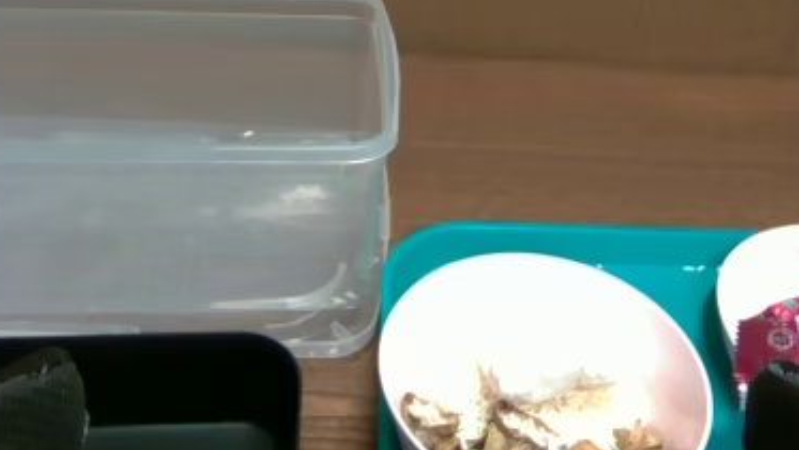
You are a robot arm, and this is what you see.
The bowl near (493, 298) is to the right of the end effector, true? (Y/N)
Y
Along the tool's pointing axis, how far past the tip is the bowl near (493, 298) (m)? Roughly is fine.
I'd say 0.17 m.
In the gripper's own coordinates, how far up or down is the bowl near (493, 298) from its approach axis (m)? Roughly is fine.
It's 0.12 m down.
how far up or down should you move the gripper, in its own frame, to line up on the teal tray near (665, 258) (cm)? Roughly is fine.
It's 15 cm down.
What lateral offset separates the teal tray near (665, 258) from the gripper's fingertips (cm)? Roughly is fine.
Should be 14 cm right.
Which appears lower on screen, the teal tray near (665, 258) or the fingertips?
The fingertips are lower in the image.
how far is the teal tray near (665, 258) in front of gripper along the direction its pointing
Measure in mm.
About 244 mm, forward only.
